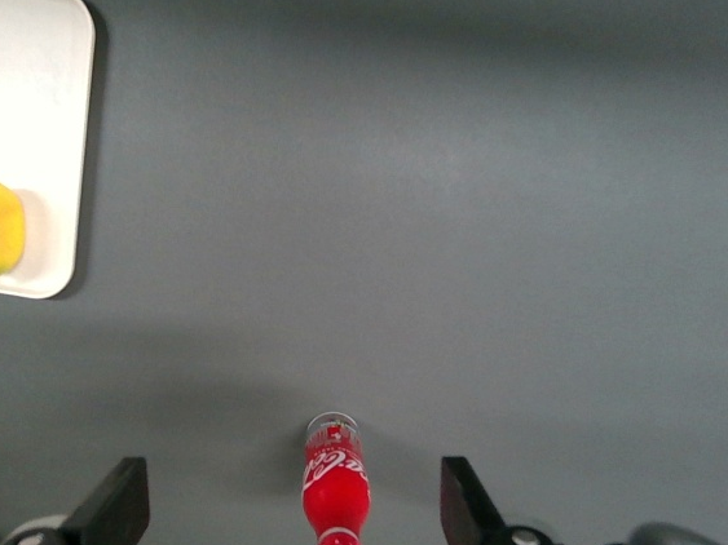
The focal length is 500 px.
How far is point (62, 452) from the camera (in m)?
0.481
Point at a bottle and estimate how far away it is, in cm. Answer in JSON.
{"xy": [335, 482], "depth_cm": 35.7}
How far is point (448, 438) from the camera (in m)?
0.481
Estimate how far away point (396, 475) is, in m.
0.487
